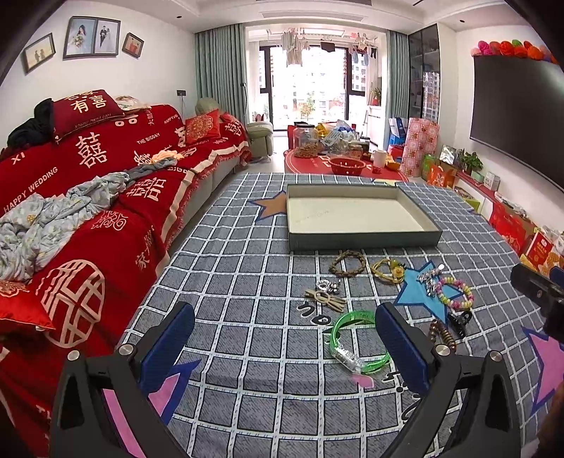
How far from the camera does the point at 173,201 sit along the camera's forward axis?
1.00 m

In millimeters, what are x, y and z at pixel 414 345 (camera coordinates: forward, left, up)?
(67, -51, -41)

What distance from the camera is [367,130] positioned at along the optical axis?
4046 millimetres

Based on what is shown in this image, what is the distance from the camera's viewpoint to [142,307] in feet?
0.80

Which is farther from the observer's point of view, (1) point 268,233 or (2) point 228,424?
(1) point 268,233

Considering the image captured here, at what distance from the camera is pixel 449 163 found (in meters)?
1.92

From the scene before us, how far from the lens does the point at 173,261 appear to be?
1.074ft

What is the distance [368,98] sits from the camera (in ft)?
12.20

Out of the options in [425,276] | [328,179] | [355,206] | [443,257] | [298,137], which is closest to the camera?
[425,276]

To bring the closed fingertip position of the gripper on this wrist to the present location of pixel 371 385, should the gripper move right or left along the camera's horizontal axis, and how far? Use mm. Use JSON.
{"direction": "right", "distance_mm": 86}

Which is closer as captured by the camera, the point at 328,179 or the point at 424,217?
the point at 424,217

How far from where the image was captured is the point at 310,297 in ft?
0.89

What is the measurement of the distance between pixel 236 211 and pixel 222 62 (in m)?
3.50

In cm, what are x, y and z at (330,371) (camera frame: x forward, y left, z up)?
(18.9, -4.7, -13.2)

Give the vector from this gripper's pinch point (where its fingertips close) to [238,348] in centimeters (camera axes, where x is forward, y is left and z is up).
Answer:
(8.3, 5.0, -8.2)

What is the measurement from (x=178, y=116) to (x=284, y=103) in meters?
2.93

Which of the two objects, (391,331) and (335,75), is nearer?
(391,331)

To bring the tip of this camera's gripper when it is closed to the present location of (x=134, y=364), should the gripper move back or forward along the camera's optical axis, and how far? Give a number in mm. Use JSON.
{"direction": "back", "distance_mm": 76}

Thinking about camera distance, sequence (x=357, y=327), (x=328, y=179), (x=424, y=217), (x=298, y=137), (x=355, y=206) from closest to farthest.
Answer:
1. (x=357, y=327)
2. (x=424, y=217)
3. (x=355, y=206)
4. (x=328, y=179)
5. (x=298, y=137)

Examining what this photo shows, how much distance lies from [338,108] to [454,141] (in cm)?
285.5

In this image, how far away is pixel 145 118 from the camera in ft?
4.58

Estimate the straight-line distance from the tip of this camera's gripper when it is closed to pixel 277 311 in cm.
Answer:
13.4

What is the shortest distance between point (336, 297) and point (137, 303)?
0.80 metres

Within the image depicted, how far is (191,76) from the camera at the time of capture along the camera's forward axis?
2.42m

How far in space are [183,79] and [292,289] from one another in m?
3.39

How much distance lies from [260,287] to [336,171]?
0.80 m

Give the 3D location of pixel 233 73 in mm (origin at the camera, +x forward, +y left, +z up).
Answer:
(2584, 801, 2620)
